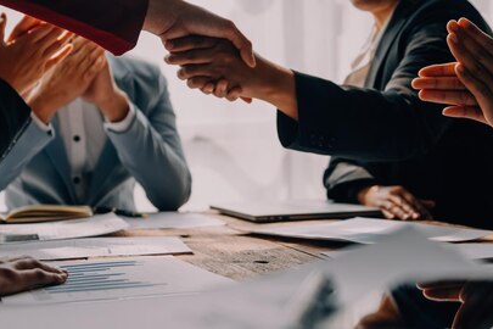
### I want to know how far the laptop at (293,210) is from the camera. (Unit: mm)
Maybe 1676 mm.

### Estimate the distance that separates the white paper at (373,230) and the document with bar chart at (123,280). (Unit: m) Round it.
Straight line: 0.44 m.

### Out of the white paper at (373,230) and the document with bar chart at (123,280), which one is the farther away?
The white paper is farther.

